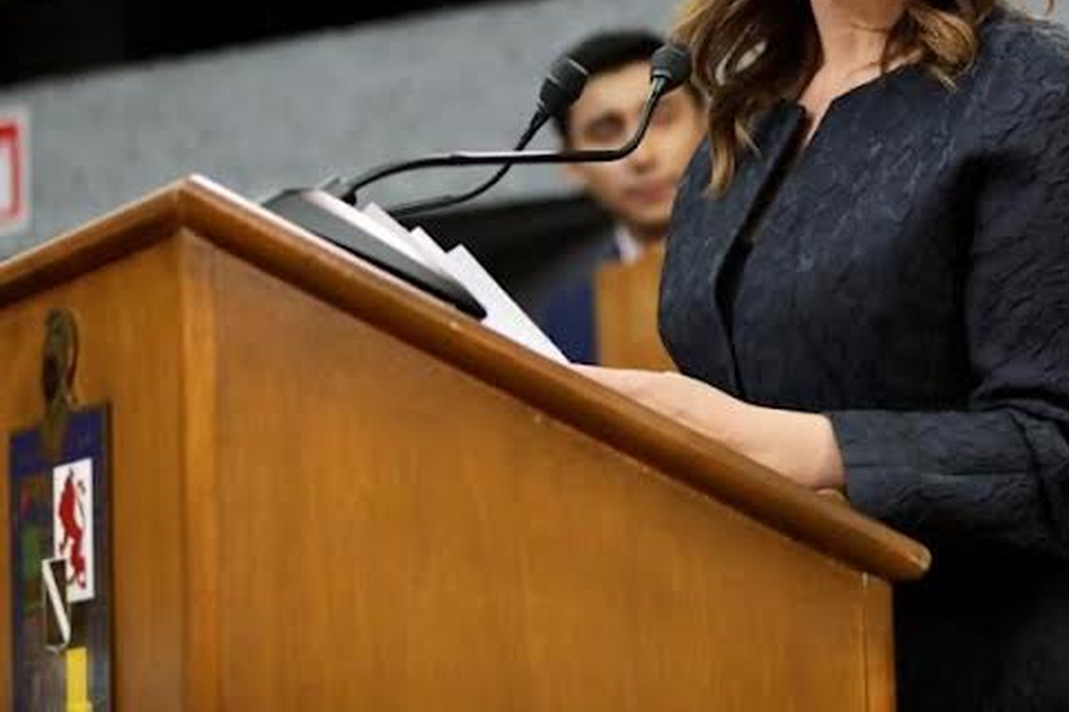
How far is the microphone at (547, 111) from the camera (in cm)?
531.2
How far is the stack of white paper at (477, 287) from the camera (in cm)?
511.6
